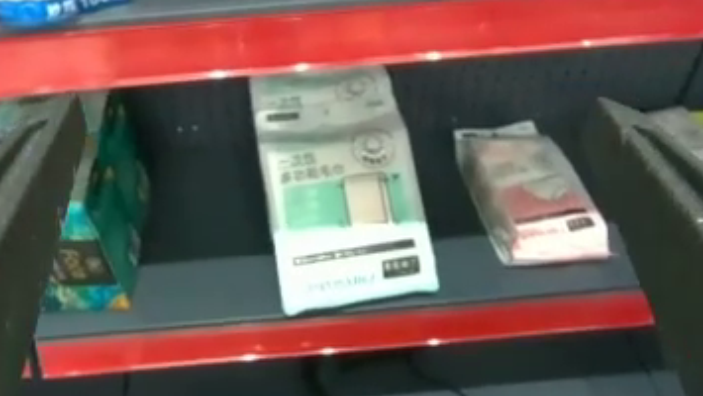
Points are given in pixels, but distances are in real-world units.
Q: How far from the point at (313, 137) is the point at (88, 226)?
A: Looks like 0.268 metres.
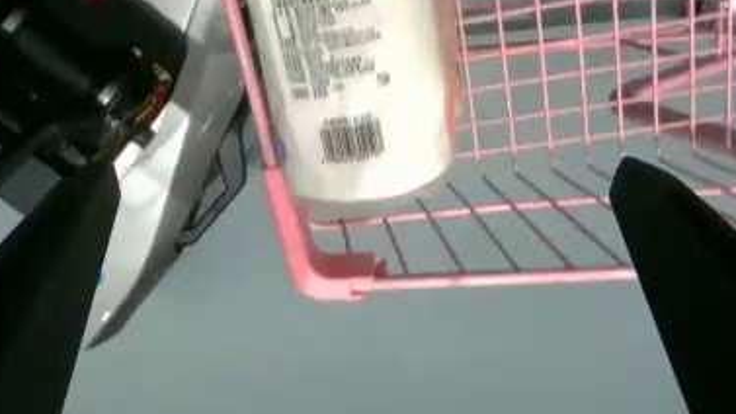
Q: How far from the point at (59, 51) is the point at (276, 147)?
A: Looks like 0.619 metres.
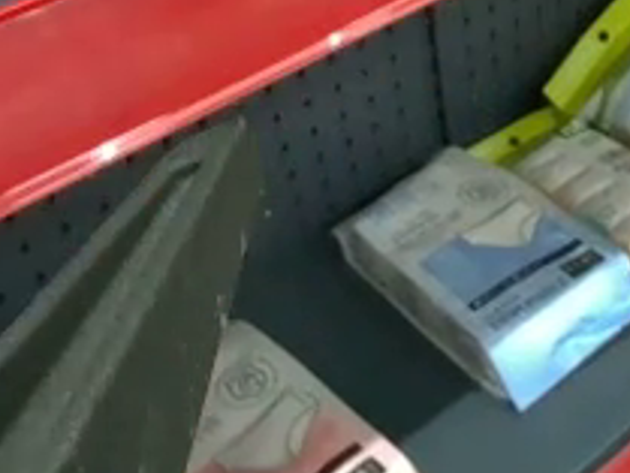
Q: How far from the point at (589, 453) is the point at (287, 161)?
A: Looks like 0.300 metres.
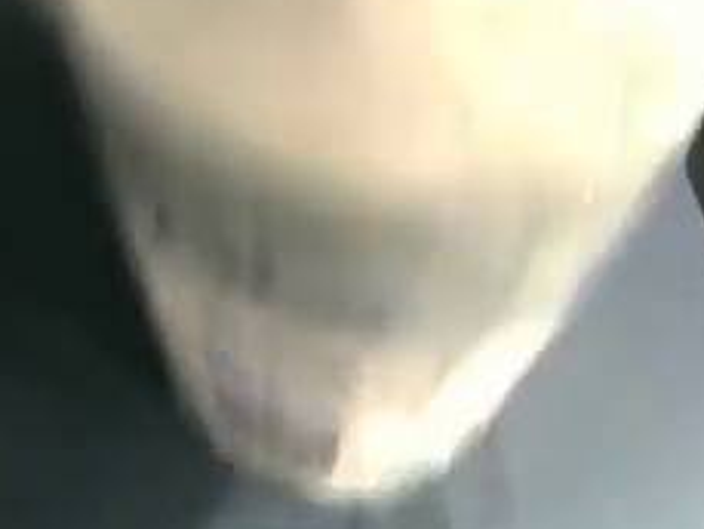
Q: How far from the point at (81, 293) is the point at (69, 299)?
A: Looks like 0.003 metres.
